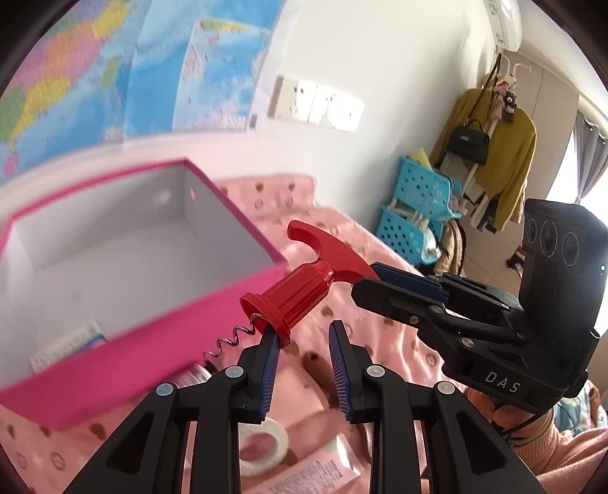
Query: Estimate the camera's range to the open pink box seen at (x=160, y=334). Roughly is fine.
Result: 13 centimeters
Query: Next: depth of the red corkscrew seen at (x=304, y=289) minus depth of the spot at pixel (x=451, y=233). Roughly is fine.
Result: -87 centimeters
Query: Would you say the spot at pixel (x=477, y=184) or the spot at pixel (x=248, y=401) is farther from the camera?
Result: The spot at pixel (x=477, y=184)
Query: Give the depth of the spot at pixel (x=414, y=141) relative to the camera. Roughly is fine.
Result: 74 centimeters
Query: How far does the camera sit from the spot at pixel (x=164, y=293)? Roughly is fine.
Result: 24 centimeters
